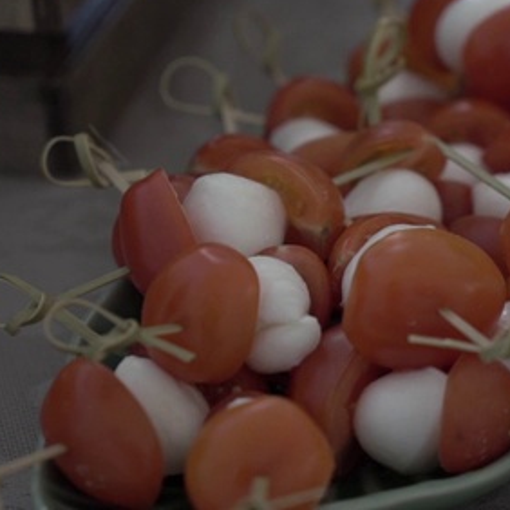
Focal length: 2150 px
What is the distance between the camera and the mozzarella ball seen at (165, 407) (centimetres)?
It's 41.8 cm away.

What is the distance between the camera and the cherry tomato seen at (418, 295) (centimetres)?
It's 42.3 cm away.

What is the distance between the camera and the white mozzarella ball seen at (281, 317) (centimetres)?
It's 42.9 cm away.

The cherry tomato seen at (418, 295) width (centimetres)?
That'd be about 2.8 cm.

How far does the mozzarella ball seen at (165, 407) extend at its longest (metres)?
I'd say 0.024 m.

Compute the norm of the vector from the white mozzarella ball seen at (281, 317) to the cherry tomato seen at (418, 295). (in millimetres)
~28 mm

